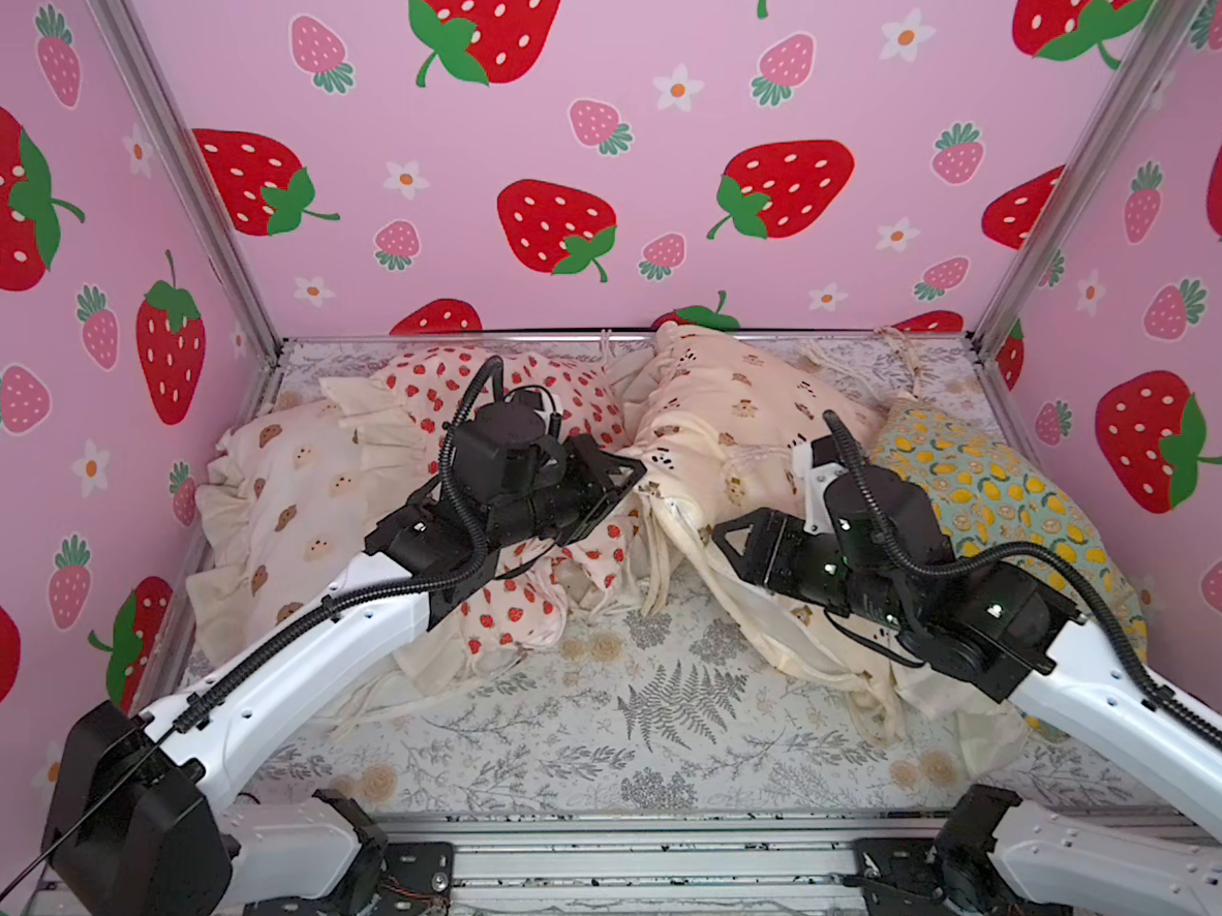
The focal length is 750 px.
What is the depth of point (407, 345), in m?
1.254
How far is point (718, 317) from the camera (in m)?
1.273
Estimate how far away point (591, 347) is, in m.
1.236
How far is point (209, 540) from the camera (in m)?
1.013
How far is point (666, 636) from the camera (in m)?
0.928
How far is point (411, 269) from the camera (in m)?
1.180
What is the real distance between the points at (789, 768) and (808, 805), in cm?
4.0
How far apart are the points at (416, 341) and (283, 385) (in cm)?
21.8
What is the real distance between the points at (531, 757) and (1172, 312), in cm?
90.0
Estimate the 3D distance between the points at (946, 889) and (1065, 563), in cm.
39.9
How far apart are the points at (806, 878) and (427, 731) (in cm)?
42.8
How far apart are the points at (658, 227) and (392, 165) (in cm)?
39.2
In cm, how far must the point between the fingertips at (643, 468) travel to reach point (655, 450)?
4.7
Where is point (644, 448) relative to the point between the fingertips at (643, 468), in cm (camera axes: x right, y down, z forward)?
0.4, -1.9, 4.7
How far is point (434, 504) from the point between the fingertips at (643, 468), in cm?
23.1
